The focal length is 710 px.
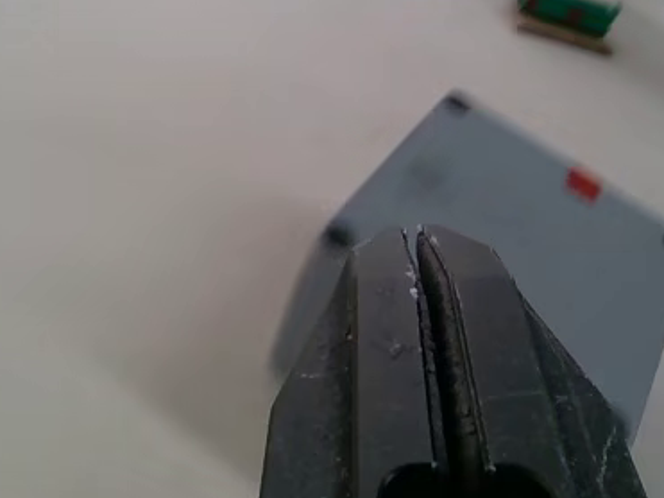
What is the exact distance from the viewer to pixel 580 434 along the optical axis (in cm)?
6.2

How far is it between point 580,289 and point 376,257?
0.310 feet

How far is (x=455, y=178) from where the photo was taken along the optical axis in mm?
169

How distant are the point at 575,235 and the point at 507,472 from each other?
120 millimetres

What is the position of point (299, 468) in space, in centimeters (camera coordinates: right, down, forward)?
(-0.3, 1.8, 6.1)

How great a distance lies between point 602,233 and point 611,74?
0.17m

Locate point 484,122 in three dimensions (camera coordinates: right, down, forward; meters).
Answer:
(0.040, -0.033, 0.183)

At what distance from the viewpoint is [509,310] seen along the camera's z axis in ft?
0.23

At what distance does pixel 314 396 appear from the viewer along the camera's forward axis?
6.7 centimetres

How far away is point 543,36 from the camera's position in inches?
12.37

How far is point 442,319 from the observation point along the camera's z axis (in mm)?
72

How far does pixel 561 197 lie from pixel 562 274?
0.02 meters

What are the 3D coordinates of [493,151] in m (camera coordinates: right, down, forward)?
(0.041, -0.025, 0.178)

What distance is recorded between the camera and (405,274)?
7.7 centimetres

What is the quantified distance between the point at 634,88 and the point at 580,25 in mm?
38

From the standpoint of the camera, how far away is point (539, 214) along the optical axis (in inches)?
6.67

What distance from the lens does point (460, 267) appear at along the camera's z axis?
0.08 m

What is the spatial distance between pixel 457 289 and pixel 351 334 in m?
0.01
